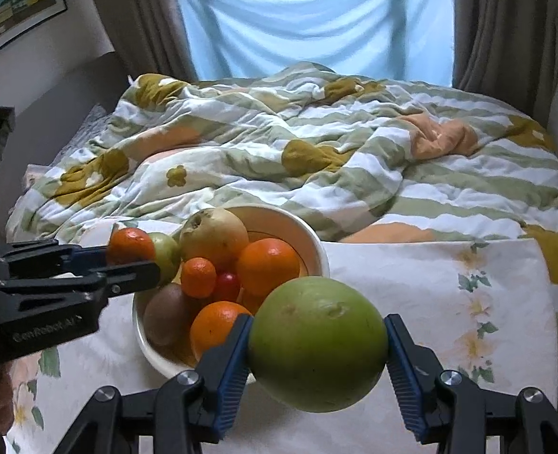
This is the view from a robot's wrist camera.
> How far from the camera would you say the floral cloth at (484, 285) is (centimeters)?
I'd say 23.5 cm.
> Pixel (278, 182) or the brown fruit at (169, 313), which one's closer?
the brown fruit at (169, 313)
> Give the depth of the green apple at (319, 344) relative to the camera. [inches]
It's roughly 3.3 in from the lens.
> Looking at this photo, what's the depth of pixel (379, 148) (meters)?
0.625 m from the camera.
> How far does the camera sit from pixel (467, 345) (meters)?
The camera is 0.201 m from pixel (467, 345).
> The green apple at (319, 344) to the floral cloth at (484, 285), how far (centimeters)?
approx 24.4 cm
